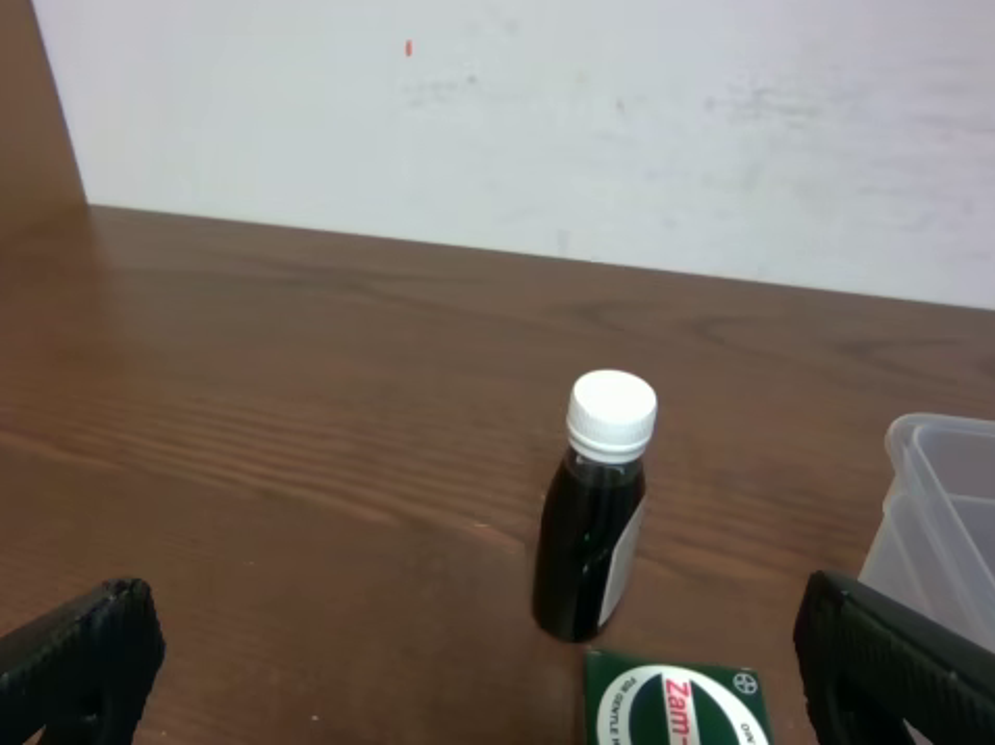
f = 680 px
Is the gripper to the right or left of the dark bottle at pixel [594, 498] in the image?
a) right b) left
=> b) left
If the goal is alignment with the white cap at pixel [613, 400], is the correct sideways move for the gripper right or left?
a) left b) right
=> b) right
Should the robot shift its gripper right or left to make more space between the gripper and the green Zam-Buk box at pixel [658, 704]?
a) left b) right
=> a) left
